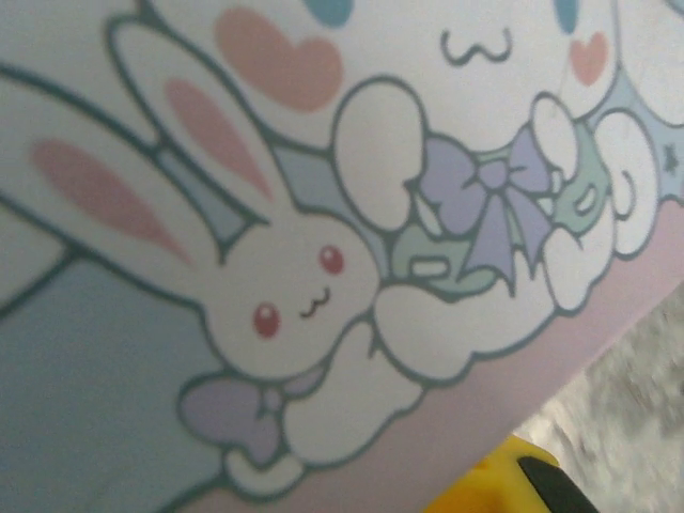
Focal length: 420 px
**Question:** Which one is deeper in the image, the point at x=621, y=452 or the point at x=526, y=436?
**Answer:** the point at x=621, y=452

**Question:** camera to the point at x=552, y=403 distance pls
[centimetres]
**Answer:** about 23.5 centimetres

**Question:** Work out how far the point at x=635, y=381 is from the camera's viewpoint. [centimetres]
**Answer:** about 31.1 centimetres

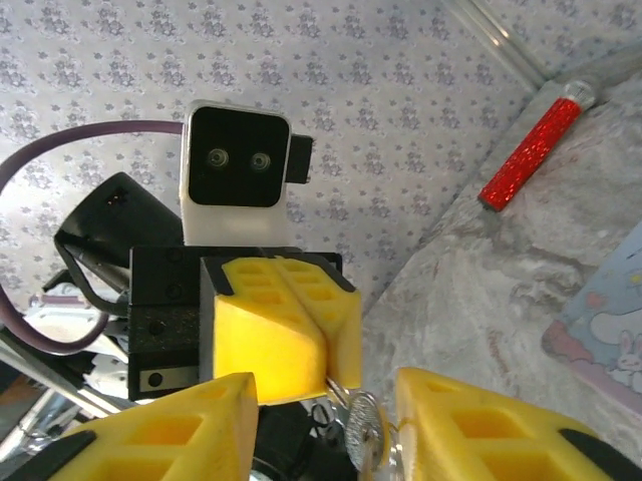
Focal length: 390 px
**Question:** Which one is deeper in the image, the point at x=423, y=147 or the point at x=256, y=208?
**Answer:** the point at x=423, y=147

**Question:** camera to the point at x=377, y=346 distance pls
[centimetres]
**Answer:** about 63.6 centimetres

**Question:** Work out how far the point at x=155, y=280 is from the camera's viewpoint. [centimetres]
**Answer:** about 15.8 centimetres

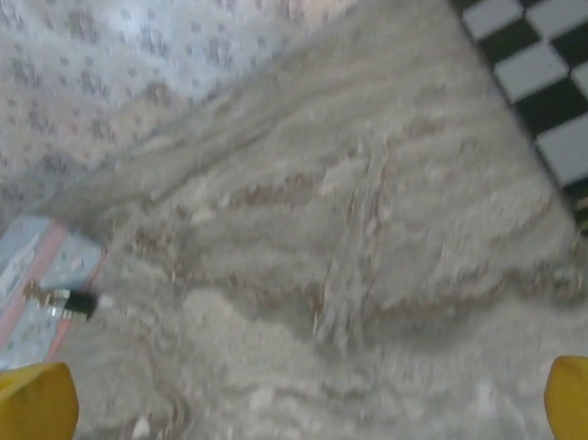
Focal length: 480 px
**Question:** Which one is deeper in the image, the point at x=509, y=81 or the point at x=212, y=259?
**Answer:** the point at x=212, y=259

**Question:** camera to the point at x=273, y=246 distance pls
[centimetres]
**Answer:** about 45.5 centimetres

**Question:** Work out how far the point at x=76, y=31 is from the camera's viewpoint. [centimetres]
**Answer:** about 60.7 centimetres

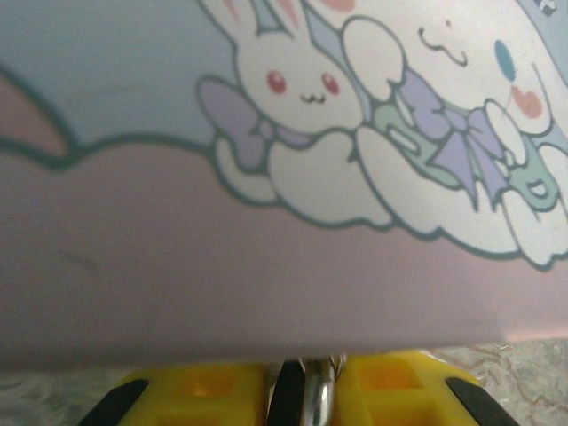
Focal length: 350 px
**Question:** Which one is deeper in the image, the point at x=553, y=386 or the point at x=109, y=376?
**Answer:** the point at x=553, y=386

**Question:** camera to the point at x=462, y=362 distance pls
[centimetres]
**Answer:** about 14.0 centimetres

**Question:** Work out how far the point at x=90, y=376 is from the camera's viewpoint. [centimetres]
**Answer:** about 7.8 centimetres

